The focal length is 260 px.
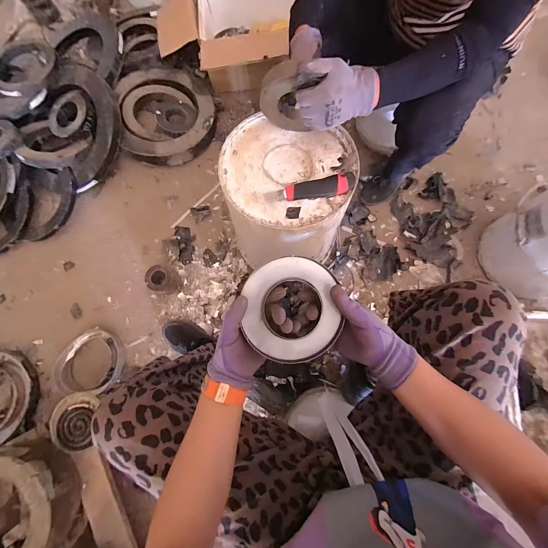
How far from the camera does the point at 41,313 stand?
0.86 m

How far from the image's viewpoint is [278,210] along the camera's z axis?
508 mm

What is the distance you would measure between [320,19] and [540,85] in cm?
116.6

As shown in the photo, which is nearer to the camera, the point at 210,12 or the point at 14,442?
the point at 14,442

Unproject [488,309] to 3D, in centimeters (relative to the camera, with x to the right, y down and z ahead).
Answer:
(30.0, 4.9, 35.7)

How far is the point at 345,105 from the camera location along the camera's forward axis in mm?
435

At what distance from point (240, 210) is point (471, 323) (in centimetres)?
42.6

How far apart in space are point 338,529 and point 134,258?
90.9 centimetres

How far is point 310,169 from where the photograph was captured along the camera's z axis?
0.53m

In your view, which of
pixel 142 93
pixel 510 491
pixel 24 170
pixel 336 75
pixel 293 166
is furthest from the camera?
pixel 142 93

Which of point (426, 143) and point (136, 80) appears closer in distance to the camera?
point (426, 143)

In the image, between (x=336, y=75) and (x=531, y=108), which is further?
(x=531, y=108)

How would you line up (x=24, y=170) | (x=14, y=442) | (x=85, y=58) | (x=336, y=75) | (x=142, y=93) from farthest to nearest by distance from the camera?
(x=85, y=58), (x=142, y=93), (x=24, y=170), (x=14, y=442), (x=336, y=75)

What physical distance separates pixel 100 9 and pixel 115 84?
579 mm

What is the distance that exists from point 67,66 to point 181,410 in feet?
3.92

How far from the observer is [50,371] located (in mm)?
810

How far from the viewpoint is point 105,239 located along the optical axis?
0.93 meters

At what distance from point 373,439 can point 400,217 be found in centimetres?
73.0

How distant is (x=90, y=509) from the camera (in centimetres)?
64.0

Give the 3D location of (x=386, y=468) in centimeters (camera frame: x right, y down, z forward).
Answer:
(17.3, 30.0, 39.4)

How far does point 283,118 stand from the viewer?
0.52 meters

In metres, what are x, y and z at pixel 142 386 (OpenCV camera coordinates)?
(-0.212, 0.182, 0.412)

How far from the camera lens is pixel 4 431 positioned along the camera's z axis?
0.75 meters
